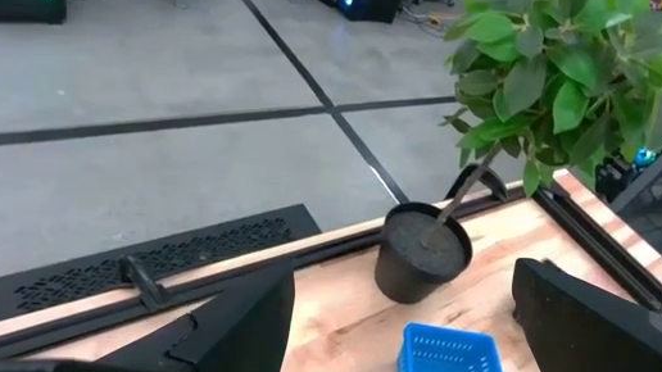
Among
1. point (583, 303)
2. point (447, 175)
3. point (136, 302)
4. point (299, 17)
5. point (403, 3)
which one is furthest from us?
point (403, 3)

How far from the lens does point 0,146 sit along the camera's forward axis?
1689 millimetres

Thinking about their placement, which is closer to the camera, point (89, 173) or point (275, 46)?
point (89, 173)

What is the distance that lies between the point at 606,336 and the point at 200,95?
2.35 metres

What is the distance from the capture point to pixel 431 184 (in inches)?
85.90

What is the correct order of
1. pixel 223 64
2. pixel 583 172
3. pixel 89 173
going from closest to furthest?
pixel 583 172 → pixel 89 173 → pixel 223 64

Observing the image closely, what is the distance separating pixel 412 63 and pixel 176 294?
121.64 inches

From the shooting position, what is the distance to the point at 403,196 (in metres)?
2.04

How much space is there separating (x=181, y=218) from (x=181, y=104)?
0.76m

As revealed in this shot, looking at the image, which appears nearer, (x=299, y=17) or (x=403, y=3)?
(x=299, y=17)

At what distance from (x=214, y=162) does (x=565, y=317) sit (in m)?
1.92

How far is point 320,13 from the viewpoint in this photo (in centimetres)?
347.7

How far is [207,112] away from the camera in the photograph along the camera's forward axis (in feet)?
7.09

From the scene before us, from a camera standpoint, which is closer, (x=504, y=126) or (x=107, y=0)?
(x=504, y=126)

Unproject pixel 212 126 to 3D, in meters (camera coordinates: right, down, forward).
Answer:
(-0.571, -0.287, 2.091)

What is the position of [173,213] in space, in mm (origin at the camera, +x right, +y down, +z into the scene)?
(-600, 108, 1648)

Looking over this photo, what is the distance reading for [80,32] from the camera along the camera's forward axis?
2.39m

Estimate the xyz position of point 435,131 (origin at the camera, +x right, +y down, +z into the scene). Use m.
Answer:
(0.660, -0.341, 2.587)

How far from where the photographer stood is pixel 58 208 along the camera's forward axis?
5.068ft

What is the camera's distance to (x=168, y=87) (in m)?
2.23

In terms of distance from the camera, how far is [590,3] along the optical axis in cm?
27.3

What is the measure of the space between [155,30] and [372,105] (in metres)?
1.37
